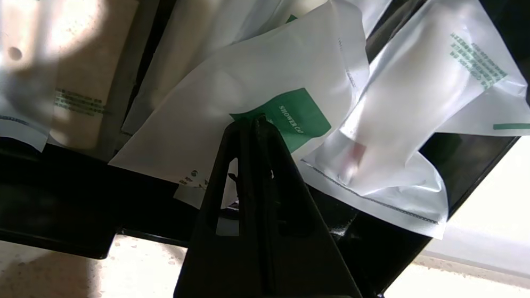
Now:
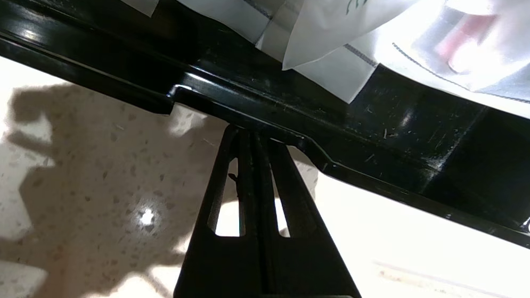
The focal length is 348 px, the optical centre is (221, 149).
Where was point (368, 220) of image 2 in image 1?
hidden
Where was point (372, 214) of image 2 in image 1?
hidden
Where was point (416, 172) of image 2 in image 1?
hidden
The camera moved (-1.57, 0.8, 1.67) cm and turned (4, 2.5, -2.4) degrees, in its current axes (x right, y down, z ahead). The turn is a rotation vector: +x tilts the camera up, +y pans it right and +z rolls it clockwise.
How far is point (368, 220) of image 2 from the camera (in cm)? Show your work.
Match in image 1: hidden, so can't triangulate
Depth by eye ≈ 17.8 cm
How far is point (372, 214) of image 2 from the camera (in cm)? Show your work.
Match in image 1: hidden, so can't triangulate
Depth by eye ≈ 17.8 cm
